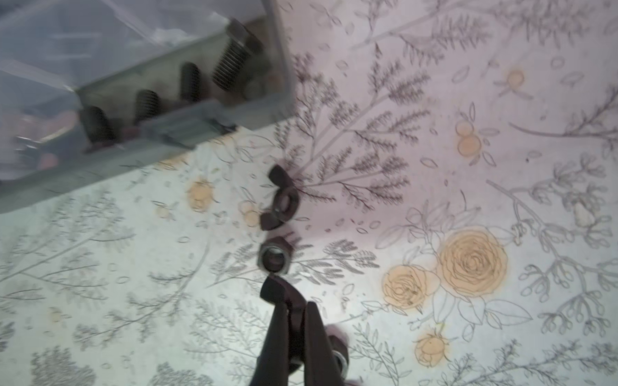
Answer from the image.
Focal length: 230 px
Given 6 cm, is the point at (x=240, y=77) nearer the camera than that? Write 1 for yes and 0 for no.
0

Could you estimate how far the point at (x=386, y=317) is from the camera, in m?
0.152 m

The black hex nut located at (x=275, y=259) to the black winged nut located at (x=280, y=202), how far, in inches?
1.4 in

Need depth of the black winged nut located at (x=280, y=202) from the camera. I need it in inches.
5.3 in

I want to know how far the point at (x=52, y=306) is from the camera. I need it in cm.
17.0 cm

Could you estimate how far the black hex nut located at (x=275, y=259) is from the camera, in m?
0.147 m

